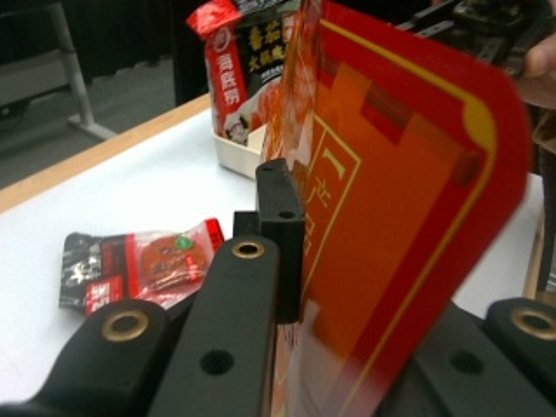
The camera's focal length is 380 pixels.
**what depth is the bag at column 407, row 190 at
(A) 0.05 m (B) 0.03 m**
(A)

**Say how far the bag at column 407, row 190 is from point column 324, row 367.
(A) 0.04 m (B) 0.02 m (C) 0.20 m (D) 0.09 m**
(A)

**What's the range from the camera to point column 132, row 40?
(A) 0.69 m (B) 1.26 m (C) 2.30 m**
(C)

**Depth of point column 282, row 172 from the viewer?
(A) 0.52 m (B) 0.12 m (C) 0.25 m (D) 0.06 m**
(B)

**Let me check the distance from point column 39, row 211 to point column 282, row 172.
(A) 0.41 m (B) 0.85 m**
(A)

